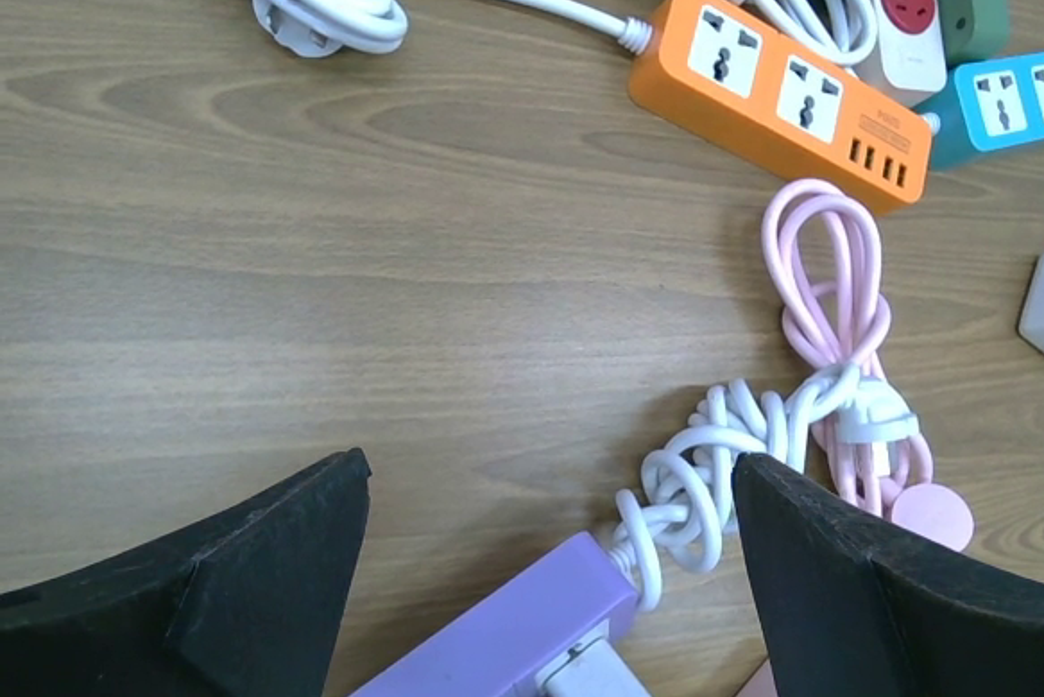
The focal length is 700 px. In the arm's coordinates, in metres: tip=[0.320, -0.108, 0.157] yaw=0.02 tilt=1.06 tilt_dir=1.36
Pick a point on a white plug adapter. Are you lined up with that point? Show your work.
White plug adapter: pixel (599, 696)
Going straight down, the gripper lands at: (432, 470)
Gap right in the image ≈ 0.052 m
Gap up in the image ≈ -0.082 m
Image right, in the arm's axes = (cos(yaw), sin(yaw)) = (cos(0.02), sin(0.02)) = (1.000, 0.020)
Image up, in the arm's axes = (-sin(yaw), cos(yaw)) = (-0.020, 1.000)
Move = gap right * image right + gap up * image up = 0.052 * (1.000, 0.020) + (-0.082) * (-0.020, 1.000) = (0.054, -0.081) m
Goal = tip + move = (0.320, -0.108) + (0.054, -0.081) = (0.374, -0.189) m
Length of the move = sqrt(0.054^2 + (-0.081)^2) = 0.097 m
Lined up (within 0.02 m)? 0.097 >= 0.02, so no
